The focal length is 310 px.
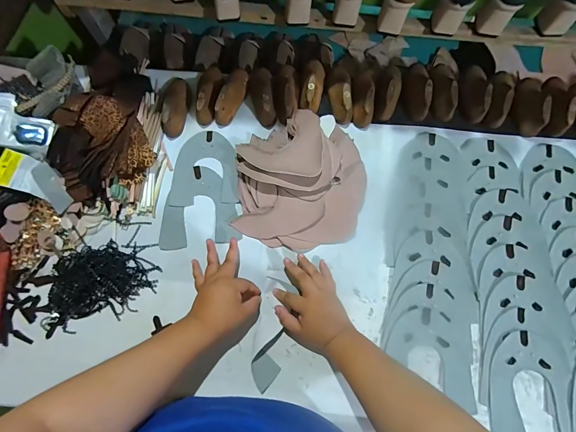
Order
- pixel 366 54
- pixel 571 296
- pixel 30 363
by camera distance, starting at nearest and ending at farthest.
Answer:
pixel 30 363, pixel 571 296, pixel 366 54

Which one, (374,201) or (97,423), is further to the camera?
(374,201)

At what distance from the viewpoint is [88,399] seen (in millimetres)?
326

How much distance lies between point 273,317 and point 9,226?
0.52 meters

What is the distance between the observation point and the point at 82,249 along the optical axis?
1.863 feet

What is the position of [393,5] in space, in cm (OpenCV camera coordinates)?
(18.7, -37.3, 56.5)

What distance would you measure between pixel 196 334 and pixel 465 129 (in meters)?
0.65

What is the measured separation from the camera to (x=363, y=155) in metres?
0.66

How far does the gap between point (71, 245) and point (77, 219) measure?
0.166 feet

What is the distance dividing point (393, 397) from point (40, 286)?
611mm

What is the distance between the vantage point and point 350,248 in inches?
23.47

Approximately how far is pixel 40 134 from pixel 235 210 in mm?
425

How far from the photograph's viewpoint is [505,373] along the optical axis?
1.796ft

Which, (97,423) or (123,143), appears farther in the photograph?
(123,143)

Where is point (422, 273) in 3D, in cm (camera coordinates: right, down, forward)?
(24.7, 10.7, 59.1)

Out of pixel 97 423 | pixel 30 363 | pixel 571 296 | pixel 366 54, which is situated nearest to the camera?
pixel 97 423

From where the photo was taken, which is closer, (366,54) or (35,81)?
(35,81)

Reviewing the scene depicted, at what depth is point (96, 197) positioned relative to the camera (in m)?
0.58

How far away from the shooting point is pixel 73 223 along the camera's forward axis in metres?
0.57

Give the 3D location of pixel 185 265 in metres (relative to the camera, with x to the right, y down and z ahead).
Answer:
(-0.193, 0.094, 0.573)

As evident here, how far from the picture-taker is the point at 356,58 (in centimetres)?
88.3

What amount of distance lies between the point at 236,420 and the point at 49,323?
15.63 inches

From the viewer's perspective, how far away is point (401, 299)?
22.76 inches
